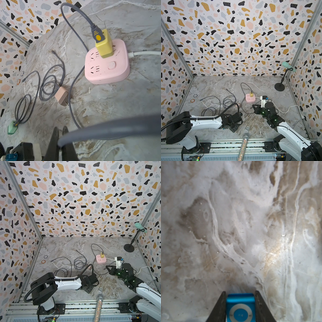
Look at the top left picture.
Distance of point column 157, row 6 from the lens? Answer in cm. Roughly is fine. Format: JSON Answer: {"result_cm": 26}
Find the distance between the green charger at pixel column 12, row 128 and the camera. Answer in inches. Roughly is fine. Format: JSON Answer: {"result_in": 14}
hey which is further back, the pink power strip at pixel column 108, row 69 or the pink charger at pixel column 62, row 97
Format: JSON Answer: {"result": "pink charger"}
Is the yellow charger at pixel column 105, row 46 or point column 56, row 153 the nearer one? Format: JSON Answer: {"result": "point column 56, row 153"}
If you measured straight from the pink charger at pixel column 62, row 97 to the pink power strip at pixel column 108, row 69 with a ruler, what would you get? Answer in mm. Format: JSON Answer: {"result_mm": 140}
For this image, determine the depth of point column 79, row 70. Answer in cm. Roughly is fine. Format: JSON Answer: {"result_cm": 31}
